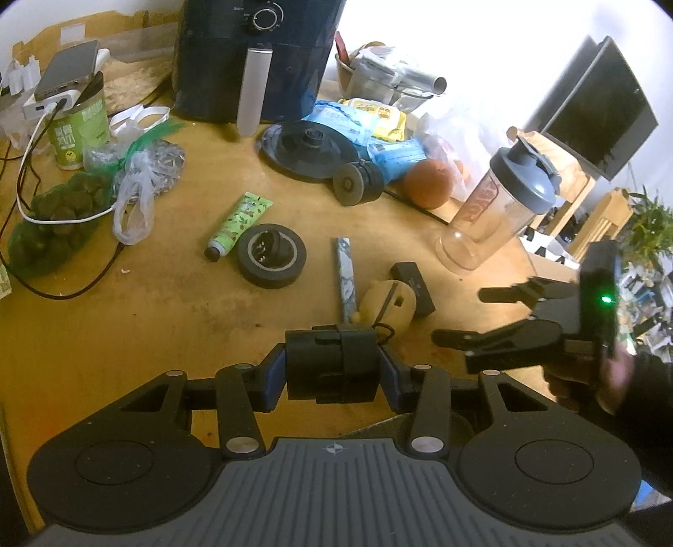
Check if point (428, 238) is closer to camera than point (341, 343).
A: Yes
B: No
B
Check if point (374, 410) is closer to camera than point (420, 272).
A: No
B: Yes
B
Check if point (351, 176) is closer to camera than point (170, 389).
A: Yes
B: No
B
What's the straight distance from point (428, 238) over to point (374, 410)?
A: 230 millimeters
B: 161 millimeters
C: 113 millimeters
D: 328 millimeters
A
